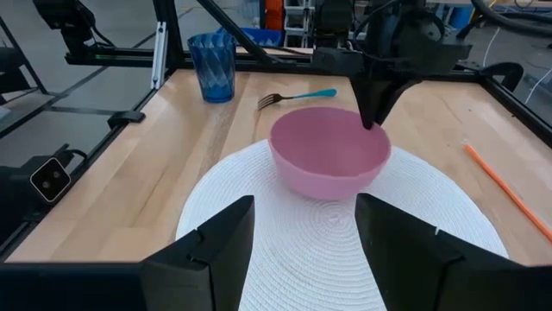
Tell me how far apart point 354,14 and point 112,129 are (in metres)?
0.523

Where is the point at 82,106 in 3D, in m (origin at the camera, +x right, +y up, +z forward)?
(-1.537, 0.396, 2.173)

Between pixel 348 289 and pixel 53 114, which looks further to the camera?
pixel 53 114

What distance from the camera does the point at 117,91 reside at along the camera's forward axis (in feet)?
7.783

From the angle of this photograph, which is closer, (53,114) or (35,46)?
(53,114)

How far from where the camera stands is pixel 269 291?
0.270m

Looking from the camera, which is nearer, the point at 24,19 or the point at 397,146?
the point at 397,146

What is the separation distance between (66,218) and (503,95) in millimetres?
790

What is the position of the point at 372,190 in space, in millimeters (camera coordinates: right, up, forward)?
(128, -45, 376)

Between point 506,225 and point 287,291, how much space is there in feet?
0.918

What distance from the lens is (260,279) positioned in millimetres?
279

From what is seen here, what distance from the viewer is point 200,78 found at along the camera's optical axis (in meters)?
0.532

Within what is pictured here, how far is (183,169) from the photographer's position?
0.405 metres

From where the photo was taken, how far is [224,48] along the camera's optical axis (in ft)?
1.640

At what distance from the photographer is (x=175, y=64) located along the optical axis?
26.50 inches

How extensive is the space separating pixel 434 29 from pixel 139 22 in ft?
14.396

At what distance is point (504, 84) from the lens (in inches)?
25.25

